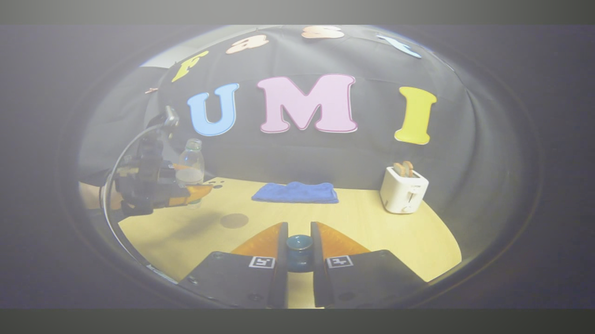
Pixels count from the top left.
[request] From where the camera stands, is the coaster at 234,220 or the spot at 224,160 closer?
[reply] The coaster at 234,220.
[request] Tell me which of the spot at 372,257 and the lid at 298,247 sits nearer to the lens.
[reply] The spot at 372,257.
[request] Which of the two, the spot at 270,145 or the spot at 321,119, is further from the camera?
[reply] The spot at 270,145.
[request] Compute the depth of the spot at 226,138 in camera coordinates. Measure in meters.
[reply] Roughly 0.666 m.
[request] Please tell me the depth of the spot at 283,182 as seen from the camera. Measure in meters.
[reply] Roughly 0.724 m.
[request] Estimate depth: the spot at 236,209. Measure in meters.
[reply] Roughly 0.541 m.
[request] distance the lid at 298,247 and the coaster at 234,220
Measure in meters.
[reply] Roughly 0.450 m.
